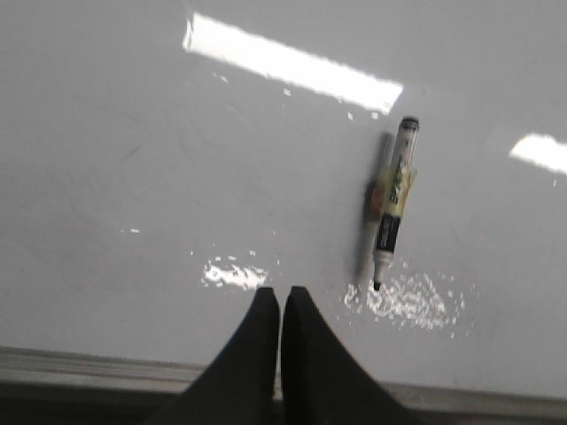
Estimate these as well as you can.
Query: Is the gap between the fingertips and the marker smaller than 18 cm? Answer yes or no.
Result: no
